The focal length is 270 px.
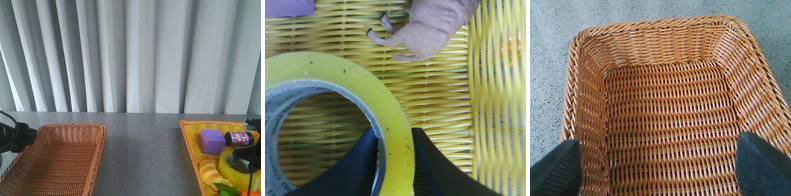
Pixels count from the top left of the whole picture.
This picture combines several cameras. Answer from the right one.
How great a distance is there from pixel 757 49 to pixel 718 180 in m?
0.170

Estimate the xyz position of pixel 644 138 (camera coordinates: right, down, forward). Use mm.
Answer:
(-20, 50, 344)

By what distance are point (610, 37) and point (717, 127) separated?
0.625 feet

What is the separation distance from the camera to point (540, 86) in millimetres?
401

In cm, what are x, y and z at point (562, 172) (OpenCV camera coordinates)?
(-3.2, 2.4, 9.2)

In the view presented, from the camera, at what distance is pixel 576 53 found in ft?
1.143

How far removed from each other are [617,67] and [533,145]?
151mm

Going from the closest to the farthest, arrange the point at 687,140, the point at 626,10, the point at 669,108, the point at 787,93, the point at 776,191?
1. the point at 776,191
2. the point at 687,140
3. the point at 669,108
4. the point at 787,93
5. the point at 626,10

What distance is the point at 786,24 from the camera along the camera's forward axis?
482mm

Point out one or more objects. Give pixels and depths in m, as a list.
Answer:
- brown wicker basket (654, 45): 0.395 m

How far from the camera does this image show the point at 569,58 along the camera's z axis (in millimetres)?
343

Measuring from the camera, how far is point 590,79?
359 mm

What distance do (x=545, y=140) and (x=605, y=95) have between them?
0.092 metres

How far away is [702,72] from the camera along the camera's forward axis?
40.1 cm

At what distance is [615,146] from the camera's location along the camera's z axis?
0.337 meters

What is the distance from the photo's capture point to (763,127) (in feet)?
1.045

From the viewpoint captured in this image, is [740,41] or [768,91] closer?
[768,91]

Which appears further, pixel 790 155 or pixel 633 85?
pixel 633 85
